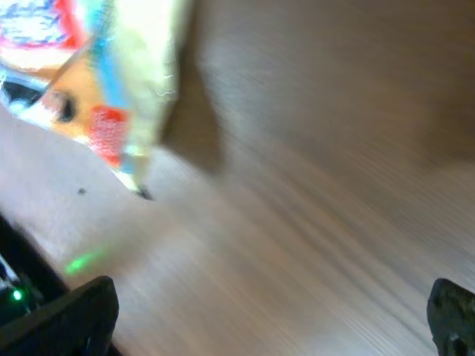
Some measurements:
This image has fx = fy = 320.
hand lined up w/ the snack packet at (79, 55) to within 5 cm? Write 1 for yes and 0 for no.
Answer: 0
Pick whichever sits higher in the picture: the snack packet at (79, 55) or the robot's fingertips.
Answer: The snack packet at (79, 55).
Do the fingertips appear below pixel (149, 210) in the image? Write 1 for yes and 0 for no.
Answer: 1.
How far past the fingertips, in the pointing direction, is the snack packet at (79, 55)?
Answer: 0.097 m.
